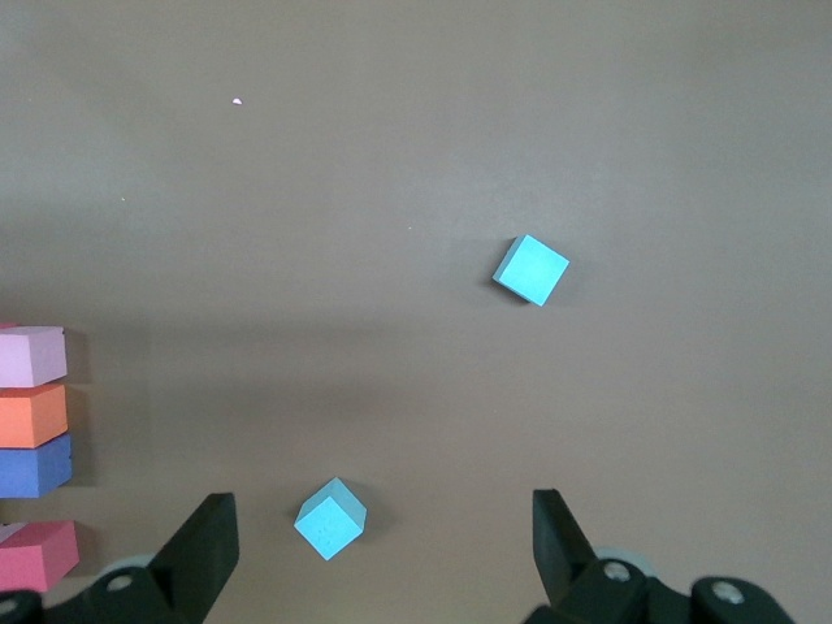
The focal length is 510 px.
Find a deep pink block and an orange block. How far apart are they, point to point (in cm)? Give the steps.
Deep pink block: pixel (39, 553), depth ≈ 61.2 cm
Orange block: pixel (33, 412), depth ≈ 58.7 cm
Offset across the image ≈ 17.7 cm
Depth offset = 61.2 − 58.7 = 2.5 cm
Total distance = √(offset across the image² + depth offset²) = √(17.7² + 2.5²) = 17.9 cm
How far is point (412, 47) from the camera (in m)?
0.59
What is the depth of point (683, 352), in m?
0.63
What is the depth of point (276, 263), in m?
0.62
